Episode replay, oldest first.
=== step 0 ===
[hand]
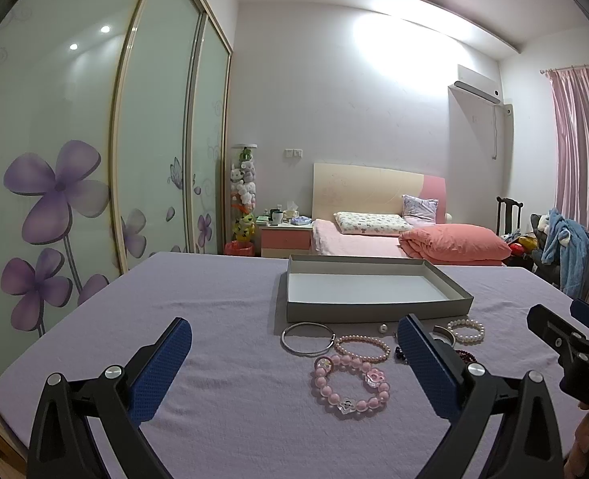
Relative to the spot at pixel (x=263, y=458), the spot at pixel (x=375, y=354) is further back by 0.4 feet.
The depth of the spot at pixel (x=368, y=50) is 6.6 feet.
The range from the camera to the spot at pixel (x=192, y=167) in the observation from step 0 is 5.0 feet.
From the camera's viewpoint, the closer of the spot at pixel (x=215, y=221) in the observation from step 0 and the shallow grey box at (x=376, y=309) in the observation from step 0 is the shallow grey box at (x=376, y=309) in the observation from step 0.
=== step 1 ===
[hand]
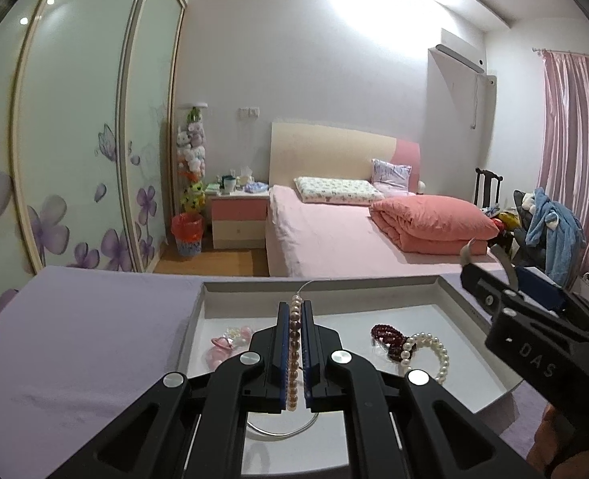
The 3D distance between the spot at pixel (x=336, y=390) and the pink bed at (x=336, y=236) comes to 4.0 feet.
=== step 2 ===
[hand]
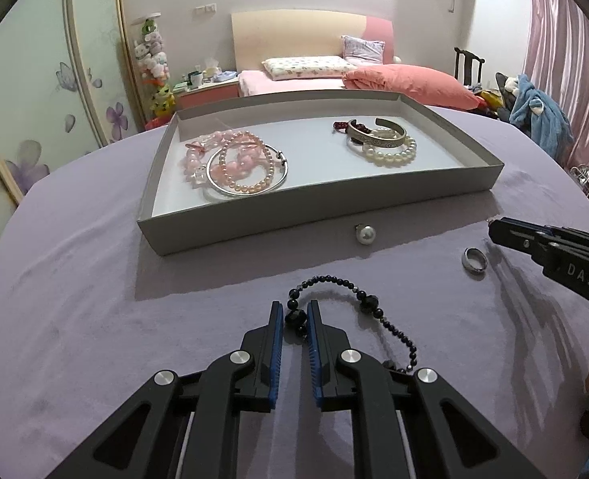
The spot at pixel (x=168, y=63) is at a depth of 4.8 feet.
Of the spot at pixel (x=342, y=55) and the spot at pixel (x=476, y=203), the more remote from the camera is the spot at pixel (x=342, y=55).
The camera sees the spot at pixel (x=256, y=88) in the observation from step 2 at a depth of 4.4 feet.
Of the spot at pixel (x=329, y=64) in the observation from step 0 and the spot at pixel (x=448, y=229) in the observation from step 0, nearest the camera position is the spot at pixel (x=448, y=229) in the observation from step 0.
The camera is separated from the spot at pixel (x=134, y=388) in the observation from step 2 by 0.3 feet.
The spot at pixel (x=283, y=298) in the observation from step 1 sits 0.9 feet from the camera.
